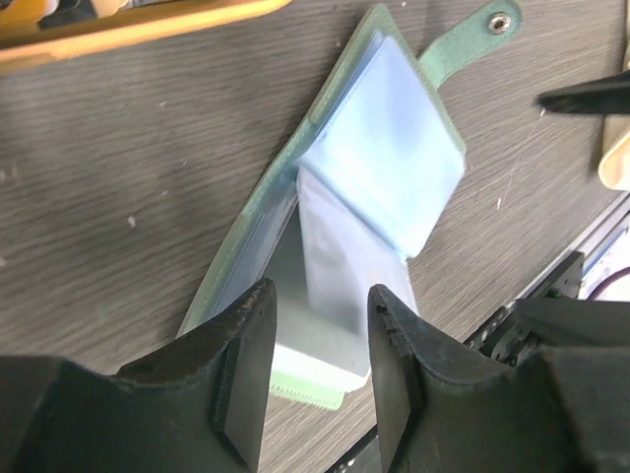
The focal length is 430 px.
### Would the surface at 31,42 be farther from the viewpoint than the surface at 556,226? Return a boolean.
False

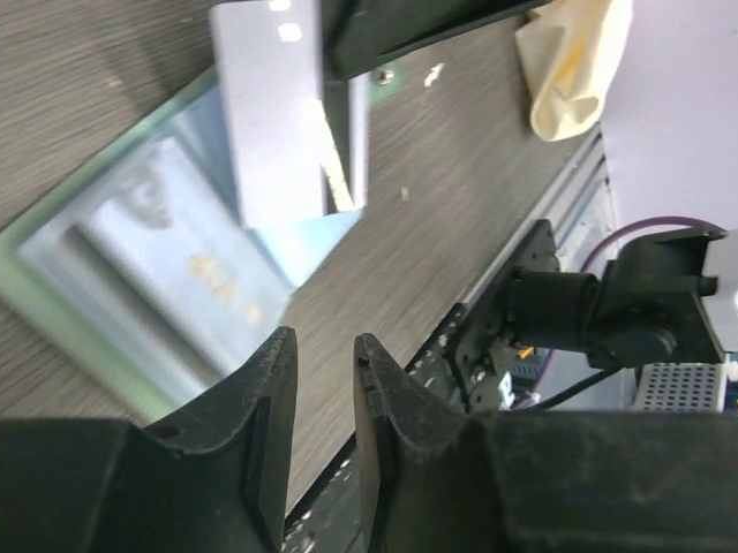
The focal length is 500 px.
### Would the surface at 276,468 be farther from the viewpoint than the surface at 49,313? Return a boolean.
False

